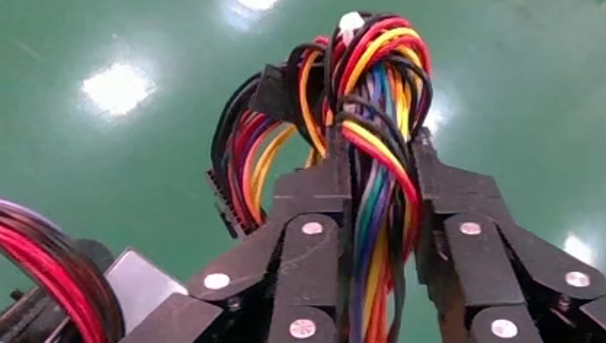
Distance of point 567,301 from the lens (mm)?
97
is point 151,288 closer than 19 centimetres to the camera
nope
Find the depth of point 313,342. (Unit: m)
0.088
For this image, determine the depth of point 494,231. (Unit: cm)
11.3
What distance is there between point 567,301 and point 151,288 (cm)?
20.4
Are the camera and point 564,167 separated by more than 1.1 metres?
yep
